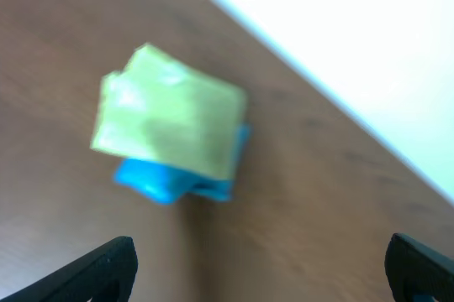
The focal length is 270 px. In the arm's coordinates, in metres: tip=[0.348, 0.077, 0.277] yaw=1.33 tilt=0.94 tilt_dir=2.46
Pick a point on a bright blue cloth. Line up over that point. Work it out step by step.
Bright blue cloth: pixel (163, 181)
Spot straight below the gripper: (134, 252)
Offset right in the image ≈ 0.014 m
Offset up in the image ≈ 0.080 m
Image right, in the arm's axes = (cos(yaw), sin(yaw)) = (cos(1.33), sin(1.33)) = (0.238, 0.971)
Image up, in the arm's axes = (-sin(yaw), cos(yaw)) = (-0.971, 0.238)
Move = offset right · image right + offset up · image up = 0.014 · (0.238, 0.971) + 0.080 · (-0.971, 0.238) = (-0.074, 0.033) m
Goal = tip + move = (0.348, 0.077) + (-0.074, 0.033) = (0.274, 0.110) m
Length of the move = √((-0.074)² + 0.033²) = 0.081 m
Already lined up (within 0.02 m)? 0.081 ≥ 0.02, so no
